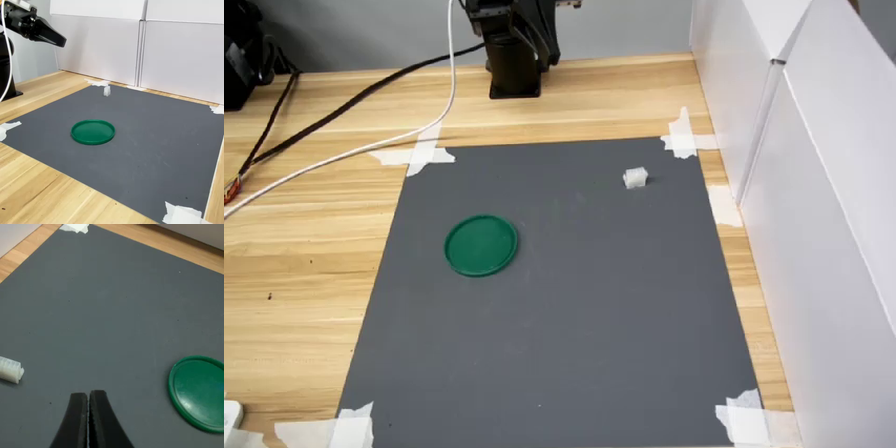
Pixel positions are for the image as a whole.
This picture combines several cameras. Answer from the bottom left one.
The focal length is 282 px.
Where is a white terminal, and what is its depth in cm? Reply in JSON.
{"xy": [8, 370], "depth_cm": 27.5}
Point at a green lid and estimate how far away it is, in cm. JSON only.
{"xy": [198, 393], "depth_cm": 30.3}
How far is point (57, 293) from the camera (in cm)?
37.4
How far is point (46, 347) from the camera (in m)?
0.319
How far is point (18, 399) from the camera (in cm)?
27.9
